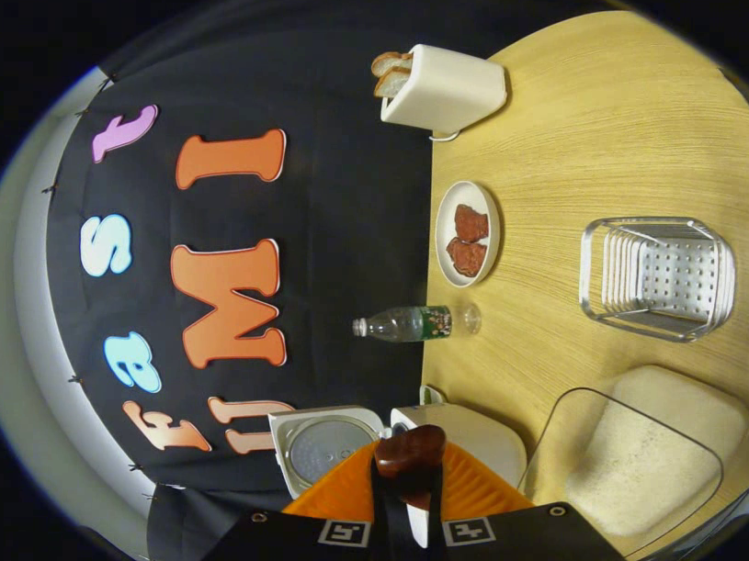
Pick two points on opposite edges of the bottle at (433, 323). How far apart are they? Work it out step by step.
Real size ≈ 21.7 cm
Edges: (353, 327), (479, 321)
Size in pixels = √((479 − 353)² + (327 − 321)²) = 126 px
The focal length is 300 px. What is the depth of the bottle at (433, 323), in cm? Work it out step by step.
Distance = focal length × real size ÷ size in pixels = 300 × 21.7 ÷ 126 = 51.7 cm
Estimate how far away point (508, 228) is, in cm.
41.9
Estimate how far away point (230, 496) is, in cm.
84.6
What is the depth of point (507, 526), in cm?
6.0
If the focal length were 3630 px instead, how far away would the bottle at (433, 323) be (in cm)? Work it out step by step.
Distance = focal length × real size ÷ size in pixels = 3630 × 21.7 ÷ 126 = 625.2 cm
